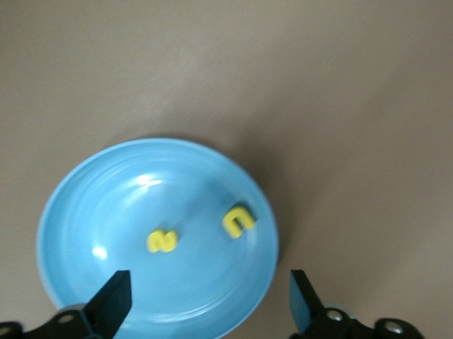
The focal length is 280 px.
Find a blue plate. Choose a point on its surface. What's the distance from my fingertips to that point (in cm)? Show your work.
Where the fingertips would meet: pixel (211, 276), depth ≈ 16.4 cm
Blue plate: pixel (145, 191), depth ≈ 23.4 cm
Forward = object depth − fingertip depth = 23.4 − 16.4 = 7.0 cm
Right of the fingertips ≈ -6.1 cm
Down from the fingertips ≈ -4.6 cm
Distance = √(forward² + right² + down²) = √(7.0² + (-6.1)² + (-4.6)²) = 10.4 cm
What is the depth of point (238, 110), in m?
0.234
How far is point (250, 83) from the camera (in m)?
0.231
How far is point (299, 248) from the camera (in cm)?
26.5
